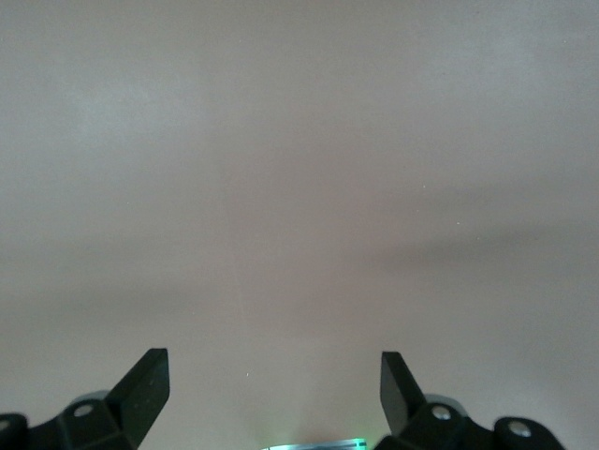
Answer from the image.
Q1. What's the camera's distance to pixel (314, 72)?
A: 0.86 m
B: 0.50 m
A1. B

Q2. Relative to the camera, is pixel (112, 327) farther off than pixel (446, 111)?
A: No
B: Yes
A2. B

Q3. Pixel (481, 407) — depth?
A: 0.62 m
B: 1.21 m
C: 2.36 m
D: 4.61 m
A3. A

